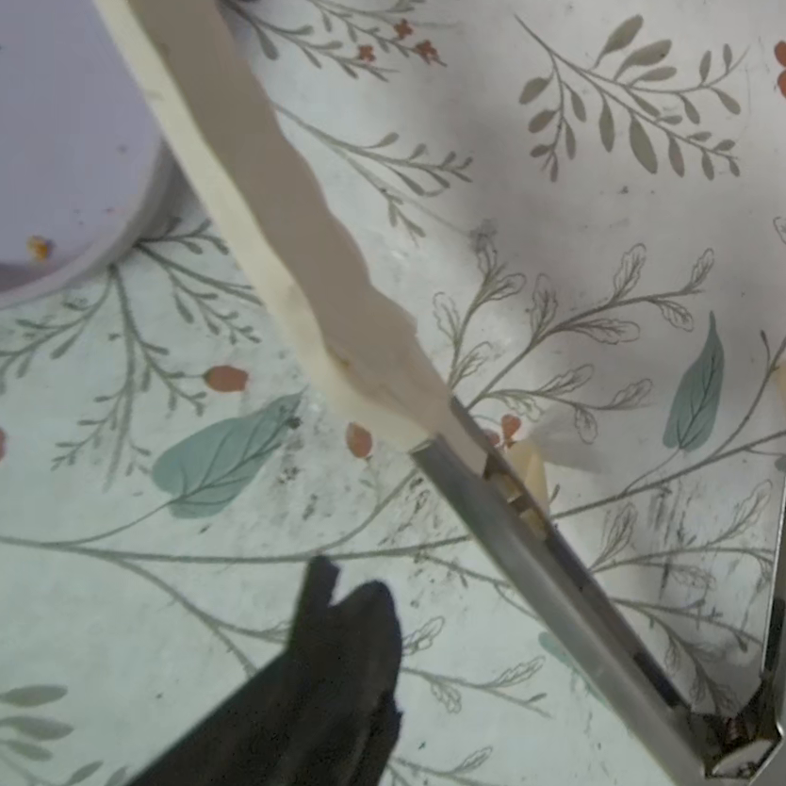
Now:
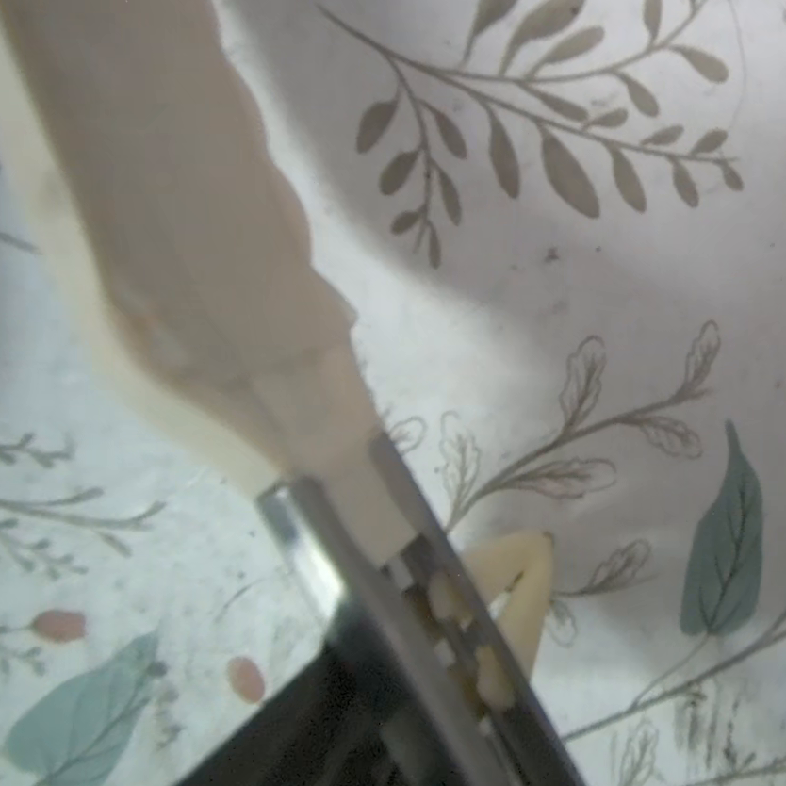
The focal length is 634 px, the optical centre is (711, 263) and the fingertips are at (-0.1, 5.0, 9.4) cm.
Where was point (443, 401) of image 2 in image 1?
[540, 266]
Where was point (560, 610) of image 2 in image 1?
[588, 418]
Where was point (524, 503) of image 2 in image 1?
[579, 342]
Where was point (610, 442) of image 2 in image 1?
[639, 312]
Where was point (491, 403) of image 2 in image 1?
[570, 273]
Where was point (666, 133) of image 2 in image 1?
[701, 135]
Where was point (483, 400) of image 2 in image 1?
[566, 270]
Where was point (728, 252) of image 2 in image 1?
[725, 210]
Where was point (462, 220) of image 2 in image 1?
[574, 157]
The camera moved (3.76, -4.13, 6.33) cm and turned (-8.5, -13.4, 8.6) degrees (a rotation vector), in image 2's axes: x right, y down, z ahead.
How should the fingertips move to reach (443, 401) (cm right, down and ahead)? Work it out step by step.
Same point in image 1: (540, 266)
Lens distortion: small
Corrected for the turn = (540, 266) rotated by (8.5, 13.4, -8.6) degrees = (687, 187)
Shift in x = 687 - 443 = 244 px
Pixels from centre = 687 - 711 = -24 px
Depth = (focal length * move right - pixels from centre * move ahead) / shift = (634 * 3.76 - (-24) * 6.33) / 244 = (2383.84 - (-151.92)) / 244 = 2535.76 / 244 = 10.4 cm
Right of the camera ~ -4.4 cm
Down from the camera ~ 2.1 cm
From the fingertips = (right, down, depth) - fingertips = (-4.4, 2.1, 10.4) - (-0.1, 5.0, 9.4) = (-4.3, -2.9, 1.0) cm
Between the fingers? no
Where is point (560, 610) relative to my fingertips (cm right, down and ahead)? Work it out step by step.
Same point in image 1: (588, 418)
Lens distortion: small
Corrected for the turn = (588, 418) rotated by (8.5, 13.4, -8.6) degrees = (755, 325)
Shift in y = 325 - 610 = -285 px
Pixels from centre = 325 - 263 = 62 px
Depth = (focal length * move down - pixels from centre * move ahead) / shift = (634 * (-4.13) - 62 * 6.33) / (-285) = (-2618.42 - 392.46) / (-285) = -3010.88 / (-285) = 10.6 cm
Right of the camera ~ -2.5 cm
Down from the camera ~ 5.4 cm
From the fingertips = (right, down, depth) - fingertips = (-2.5, 5.4, 10.6) - (-0.1, 5.0, 9.4) = (-2.4, 0.4, 1.2) cm
Between the fingers? maybe
